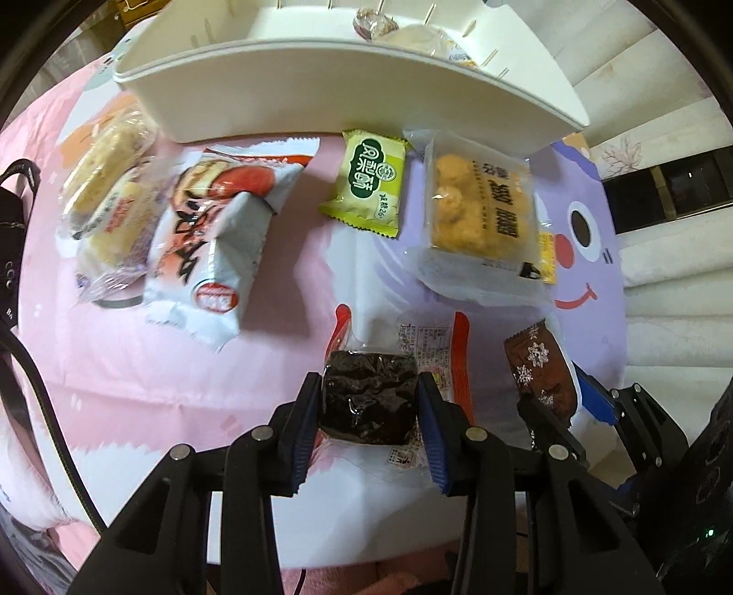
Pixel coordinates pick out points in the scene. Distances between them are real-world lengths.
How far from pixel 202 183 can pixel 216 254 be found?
0.149ft

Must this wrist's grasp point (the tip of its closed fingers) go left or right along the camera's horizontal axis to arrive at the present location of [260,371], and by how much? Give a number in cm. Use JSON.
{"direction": "left", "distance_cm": 6.0}

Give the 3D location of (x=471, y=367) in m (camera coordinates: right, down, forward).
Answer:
(0.073, 0.039, 0.181)

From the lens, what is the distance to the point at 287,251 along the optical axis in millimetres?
161

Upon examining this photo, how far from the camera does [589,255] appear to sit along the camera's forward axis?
0.221 metres

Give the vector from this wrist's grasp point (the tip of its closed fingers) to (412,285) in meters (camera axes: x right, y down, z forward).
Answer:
(0.030, -0.050, 0.045)

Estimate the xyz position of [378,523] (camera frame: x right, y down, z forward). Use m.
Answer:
(0.009, 0.155, 0.162)

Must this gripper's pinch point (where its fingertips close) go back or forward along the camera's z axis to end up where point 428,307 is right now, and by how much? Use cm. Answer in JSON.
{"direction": "forward", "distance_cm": 4.7}

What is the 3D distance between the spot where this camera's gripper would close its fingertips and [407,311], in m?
0.061

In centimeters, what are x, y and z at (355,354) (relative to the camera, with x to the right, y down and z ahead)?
(-0.4, 1.8, 11.2)

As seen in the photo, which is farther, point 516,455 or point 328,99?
point 328,99

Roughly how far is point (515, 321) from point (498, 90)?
16.0cm

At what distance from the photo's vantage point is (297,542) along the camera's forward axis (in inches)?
5.86

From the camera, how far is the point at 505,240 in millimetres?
140

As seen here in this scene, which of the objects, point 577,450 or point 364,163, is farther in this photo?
point 364,163

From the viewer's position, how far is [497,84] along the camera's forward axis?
4.09 inches

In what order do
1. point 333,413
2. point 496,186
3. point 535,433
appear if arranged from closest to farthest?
point 333,413, point 535,433, point 496,186

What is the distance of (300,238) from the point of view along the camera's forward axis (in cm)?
16.3

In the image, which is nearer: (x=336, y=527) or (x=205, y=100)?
(x=205, y=100)

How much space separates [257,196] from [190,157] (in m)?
0.102

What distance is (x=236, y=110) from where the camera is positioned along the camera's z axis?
12.4 cm

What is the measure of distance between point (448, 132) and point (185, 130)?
18.0 cm

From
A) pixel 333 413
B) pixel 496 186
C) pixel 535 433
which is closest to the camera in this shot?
pixel 333 413

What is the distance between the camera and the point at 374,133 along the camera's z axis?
0.531 ft

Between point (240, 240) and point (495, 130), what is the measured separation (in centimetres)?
17.6

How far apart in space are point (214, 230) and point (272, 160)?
46 mm

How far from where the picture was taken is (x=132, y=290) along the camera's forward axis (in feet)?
0.453
